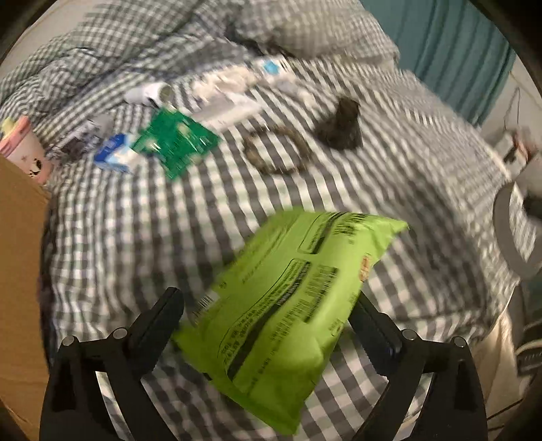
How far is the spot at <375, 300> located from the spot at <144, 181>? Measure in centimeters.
24.1
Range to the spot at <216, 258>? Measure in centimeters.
15.4
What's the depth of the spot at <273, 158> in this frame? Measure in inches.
8.0
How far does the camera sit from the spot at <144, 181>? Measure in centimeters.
18.9
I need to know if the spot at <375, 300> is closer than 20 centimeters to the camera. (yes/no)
Yes
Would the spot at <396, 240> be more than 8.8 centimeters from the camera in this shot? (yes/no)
Yes
